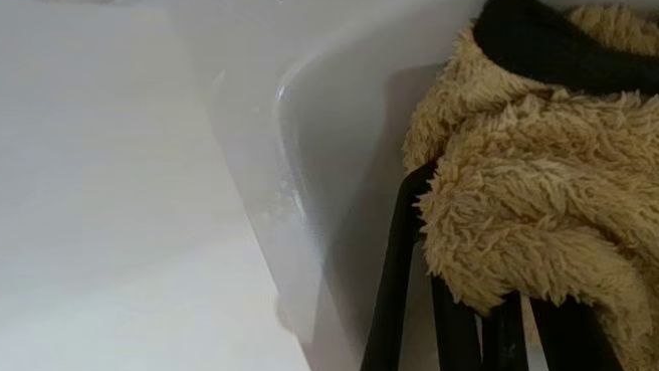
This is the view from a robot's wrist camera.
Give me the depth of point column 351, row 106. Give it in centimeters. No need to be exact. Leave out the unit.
15
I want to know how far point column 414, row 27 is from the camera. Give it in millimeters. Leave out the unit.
141
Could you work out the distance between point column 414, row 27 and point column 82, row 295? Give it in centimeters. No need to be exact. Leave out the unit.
20
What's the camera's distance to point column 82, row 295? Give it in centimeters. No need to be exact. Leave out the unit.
28
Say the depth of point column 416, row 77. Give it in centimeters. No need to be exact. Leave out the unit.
15
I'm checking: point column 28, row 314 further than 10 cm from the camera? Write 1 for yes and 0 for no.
1
